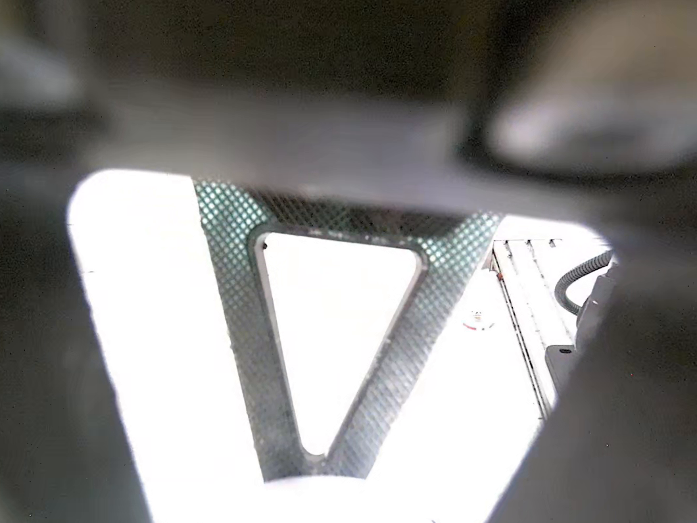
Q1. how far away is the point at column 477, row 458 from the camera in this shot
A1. 37.0 cm

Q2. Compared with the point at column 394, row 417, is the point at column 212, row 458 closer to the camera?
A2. no

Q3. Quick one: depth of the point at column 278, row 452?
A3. 9.9 cm

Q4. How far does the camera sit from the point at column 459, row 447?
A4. 38.0 cm

